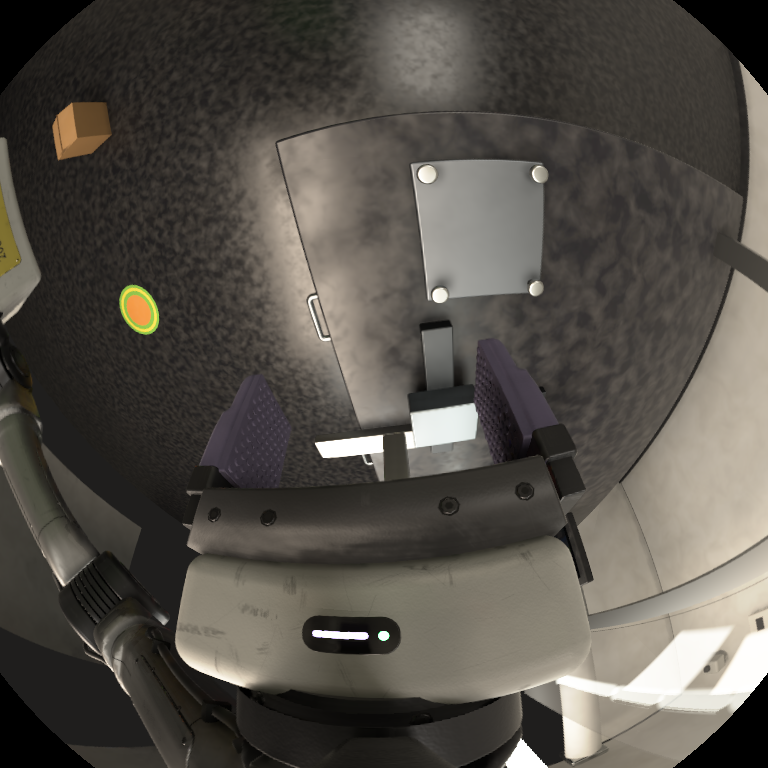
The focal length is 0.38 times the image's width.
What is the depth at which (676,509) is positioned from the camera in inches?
74.51

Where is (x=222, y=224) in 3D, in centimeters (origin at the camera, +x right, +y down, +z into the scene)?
(-77.2, -76.2, 108.9)

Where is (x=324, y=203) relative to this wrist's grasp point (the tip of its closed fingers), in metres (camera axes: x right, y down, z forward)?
(-0.072, -0.235, 0.188)

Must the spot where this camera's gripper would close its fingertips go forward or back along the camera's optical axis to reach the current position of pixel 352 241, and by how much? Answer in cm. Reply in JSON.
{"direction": "forward", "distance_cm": 22.5}

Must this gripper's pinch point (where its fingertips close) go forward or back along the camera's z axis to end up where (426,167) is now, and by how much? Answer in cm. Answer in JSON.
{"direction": "forward", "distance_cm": 13.4}

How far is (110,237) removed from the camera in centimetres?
98.0

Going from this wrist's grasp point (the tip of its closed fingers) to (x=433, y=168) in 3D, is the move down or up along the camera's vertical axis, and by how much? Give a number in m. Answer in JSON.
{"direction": "up", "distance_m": 0.250}

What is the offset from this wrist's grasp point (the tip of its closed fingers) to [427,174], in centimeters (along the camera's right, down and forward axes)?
(5.5, -24.4, 13.9)

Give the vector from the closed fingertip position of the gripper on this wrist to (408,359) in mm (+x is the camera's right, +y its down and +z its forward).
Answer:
(47, -44, 359)

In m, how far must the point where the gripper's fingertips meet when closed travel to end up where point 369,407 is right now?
0.435

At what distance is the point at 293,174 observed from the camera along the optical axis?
289 millimetres

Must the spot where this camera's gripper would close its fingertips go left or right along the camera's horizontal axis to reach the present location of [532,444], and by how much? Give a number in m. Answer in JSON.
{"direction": "right", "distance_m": 0.048}

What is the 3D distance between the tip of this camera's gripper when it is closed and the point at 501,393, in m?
0.059

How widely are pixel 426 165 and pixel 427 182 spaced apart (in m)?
0.021

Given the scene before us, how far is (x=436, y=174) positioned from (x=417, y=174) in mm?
22

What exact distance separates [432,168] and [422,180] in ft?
0.064

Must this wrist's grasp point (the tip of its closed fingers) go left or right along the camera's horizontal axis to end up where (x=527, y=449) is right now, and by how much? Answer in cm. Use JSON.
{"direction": "right", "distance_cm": 4.9}

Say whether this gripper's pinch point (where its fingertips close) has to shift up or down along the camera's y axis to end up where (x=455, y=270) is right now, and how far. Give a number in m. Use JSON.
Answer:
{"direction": "up", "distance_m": 0.160}

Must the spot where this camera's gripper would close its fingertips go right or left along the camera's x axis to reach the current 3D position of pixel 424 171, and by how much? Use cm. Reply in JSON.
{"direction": "right", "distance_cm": 5.2}

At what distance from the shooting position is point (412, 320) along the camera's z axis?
0.441m
